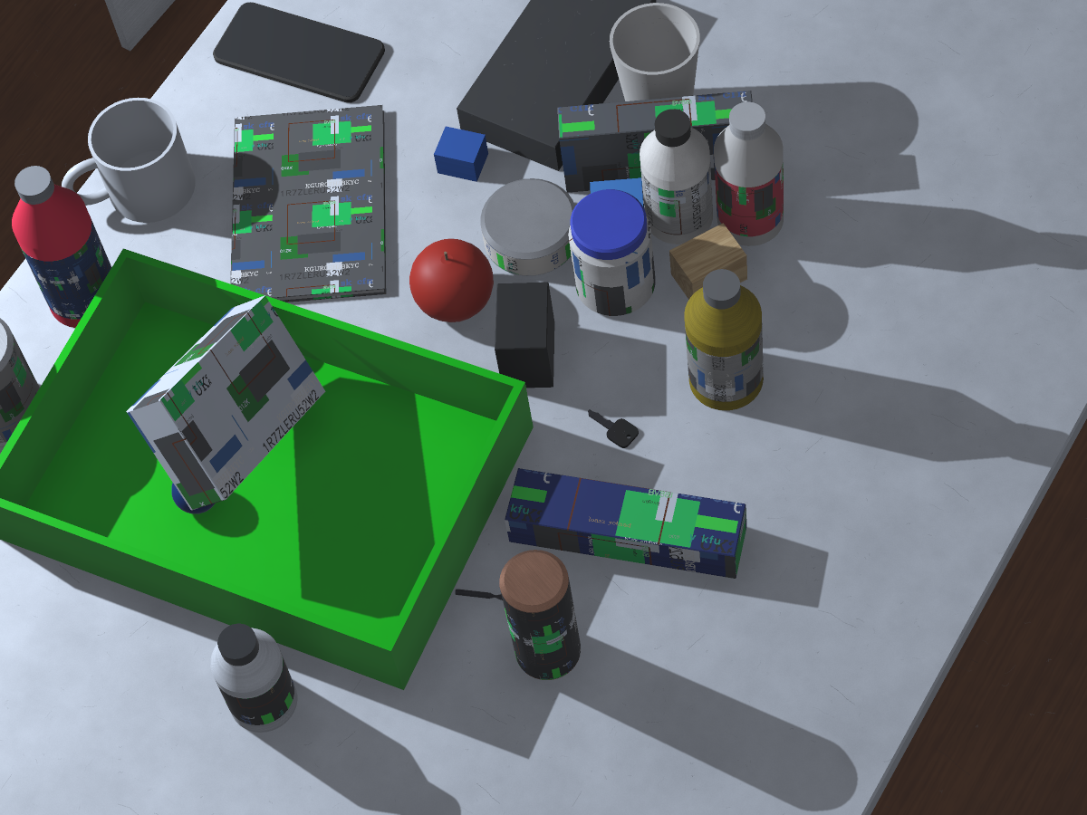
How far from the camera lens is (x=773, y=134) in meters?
2.163

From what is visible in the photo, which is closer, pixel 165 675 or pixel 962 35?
pixel 165 675

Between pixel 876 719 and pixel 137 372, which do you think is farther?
pixel 137 372

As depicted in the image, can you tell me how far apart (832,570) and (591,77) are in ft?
1.709

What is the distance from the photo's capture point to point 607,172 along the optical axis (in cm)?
227.1

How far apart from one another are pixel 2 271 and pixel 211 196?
913 millimetres

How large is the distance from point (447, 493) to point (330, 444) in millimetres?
114

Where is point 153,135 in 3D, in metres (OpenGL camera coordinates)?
(-0.354, 0.247, -2.333)

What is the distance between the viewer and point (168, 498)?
2.171 meters

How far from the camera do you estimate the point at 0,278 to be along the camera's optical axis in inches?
124.41

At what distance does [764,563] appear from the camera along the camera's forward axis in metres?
2.095

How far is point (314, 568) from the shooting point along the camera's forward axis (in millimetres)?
2125

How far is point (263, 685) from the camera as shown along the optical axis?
1992 millimetres

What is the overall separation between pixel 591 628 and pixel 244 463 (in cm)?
31.2

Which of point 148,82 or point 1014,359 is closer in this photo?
point 1014,359

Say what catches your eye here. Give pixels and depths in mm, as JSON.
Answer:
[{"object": "bottle", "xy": [59, 244], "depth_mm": 2160}, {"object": "block", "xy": [707, 259], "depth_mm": 2203}]

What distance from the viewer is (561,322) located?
2.228 meters

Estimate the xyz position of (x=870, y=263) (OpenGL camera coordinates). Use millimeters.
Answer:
(283, 125, -2231)
